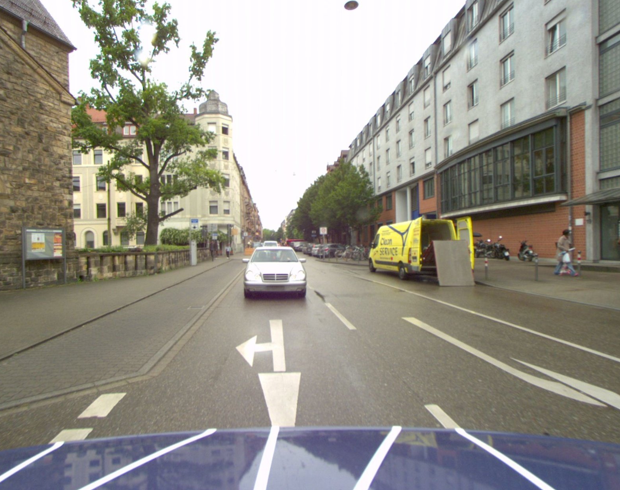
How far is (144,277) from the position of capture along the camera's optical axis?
15.7 meters

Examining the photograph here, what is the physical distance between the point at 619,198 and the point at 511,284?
5.76m

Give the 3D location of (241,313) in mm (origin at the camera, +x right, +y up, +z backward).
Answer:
(-1683, -1643, -8475)

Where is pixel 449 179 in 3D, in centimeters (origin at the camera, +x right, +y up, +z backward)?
(1044, 496, -2864)

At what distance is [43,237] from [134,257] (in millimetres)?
4308

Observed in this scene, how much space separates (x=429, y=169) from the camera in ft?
111

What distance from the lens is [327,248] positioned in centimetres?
3550

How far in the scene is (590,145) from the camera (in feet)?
57.3

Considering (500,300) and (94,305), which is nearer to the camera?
(94,305)

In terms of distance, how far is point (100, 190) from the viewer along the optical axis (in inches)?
1780

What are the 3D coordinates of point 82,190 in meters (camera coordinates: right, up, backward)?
(-30.34, 7.21, -45.00)

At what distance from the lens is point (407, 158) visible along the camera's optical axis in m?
38.6

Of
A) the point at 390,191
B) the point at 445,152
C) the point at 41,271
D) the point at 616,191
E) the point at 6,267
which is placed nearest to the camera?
the point at 6,267

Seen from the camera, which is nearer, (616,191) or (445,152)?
(616,191)

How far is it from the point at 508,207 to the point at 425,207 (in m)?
13.1

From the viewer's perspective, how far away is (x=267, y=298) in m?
10.6

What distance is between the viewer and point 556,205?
19.5 m

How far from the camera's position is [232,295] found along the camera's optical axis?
11.3 meters

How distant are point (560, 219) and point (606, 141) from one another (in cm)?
387

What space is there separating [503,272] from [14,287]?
18.8 meters

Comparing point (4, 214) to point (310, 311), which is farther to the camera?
point (4, 214)

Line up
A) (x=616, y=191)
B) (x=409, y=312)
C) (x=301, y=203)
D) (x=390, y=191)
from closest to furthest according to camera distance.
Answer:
(x=409, y=312), (x=616, y=191), (x=390, y=191), (x=301, y=203)

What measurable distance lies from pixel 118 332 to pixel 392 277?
1287 cm
